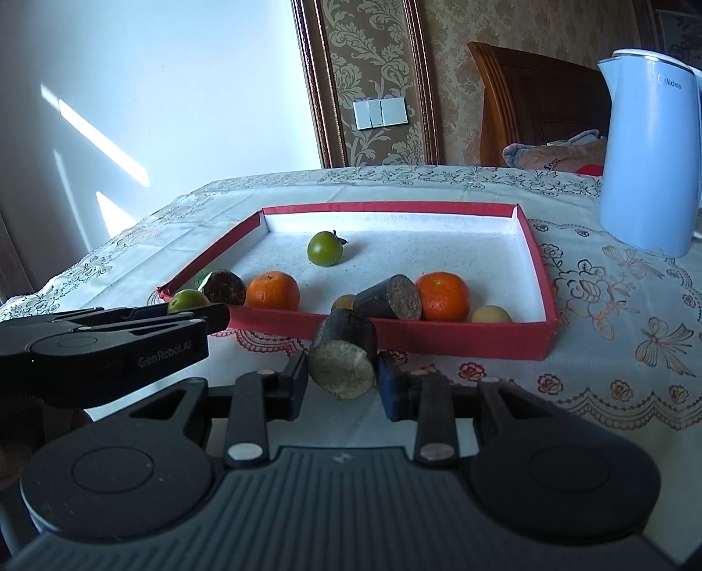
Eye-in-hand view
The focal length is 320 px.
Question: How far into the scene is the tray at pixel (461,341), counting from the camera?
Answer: 19.1 cm

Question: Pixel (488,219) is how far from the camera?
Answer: 32.2 cm

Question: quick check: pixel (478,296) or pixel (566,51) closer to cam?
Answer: Pixel (478,296)

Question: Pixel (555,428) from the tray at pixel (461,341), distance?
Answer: 13.8 cm

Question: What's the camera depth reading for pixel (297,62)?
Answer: 81.6 cm

